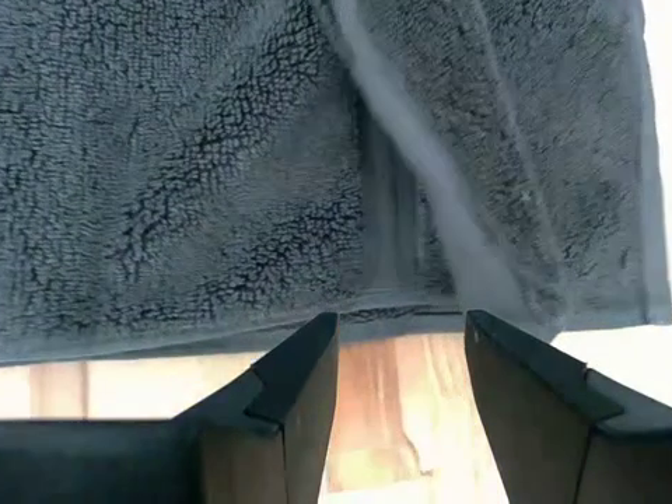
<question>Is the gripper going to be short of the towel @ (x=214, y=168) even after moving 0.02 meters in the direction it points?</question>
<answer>yes</answer>
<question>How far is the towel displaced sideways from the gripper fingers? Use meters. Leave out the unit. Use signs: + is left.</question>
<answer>+0.061</answer>
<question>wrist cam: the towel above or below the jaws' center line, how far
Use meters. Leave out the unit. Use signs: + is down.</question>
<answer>-0.031</answer>
